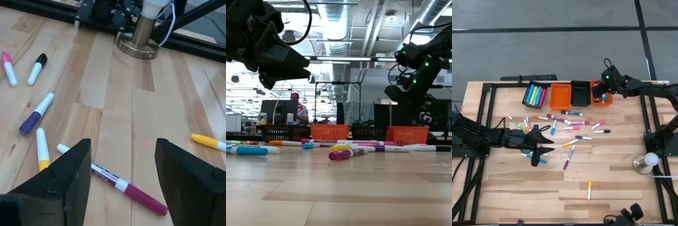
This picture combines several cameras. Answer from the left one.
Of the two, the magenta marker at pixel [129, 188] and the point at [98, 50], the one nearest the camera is the magenta marker at pixel [129, 188].
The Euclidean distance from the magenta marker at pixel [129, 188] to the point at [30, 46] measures 33.0 cm.
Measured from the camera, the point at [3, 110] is 28.9 cm away.
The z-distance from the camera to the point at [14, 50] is 40.2 cm.
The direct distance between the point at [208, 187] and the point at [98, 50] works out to 44.8 cm.
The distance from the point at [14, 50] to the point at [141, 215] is 34.4 cm.
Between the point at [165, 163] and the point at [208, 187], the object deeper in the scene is the point at [165, 163].
